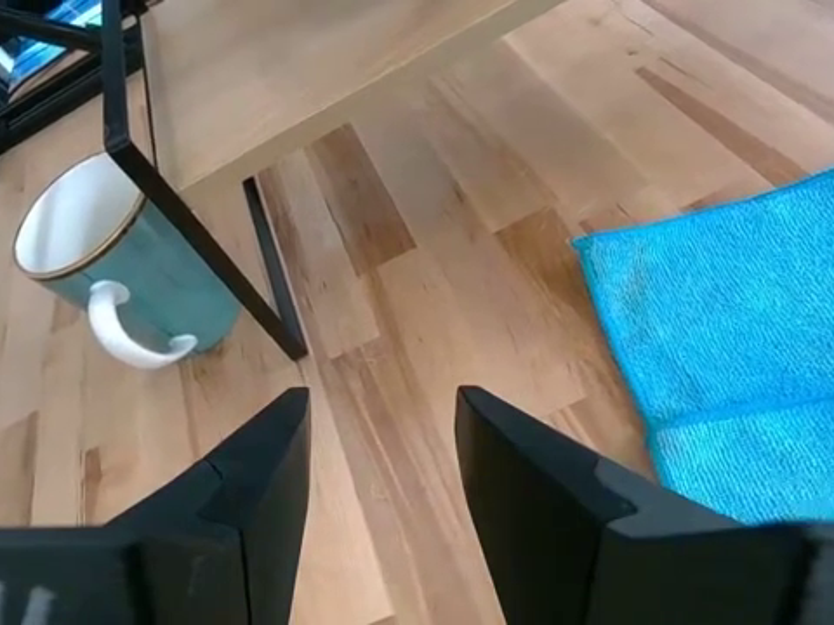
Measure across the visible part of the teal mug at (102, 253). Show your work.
Real span ≈ 13.5 cm
Edge pixels: (45, 191), (192, 351)
Apparent span = √((192 - 45)² + (351 - 191)²) = 217 px
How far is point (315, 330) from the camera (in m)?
0.363
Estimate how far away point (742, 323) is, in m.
0.260
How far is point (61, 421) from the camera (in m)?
0.411
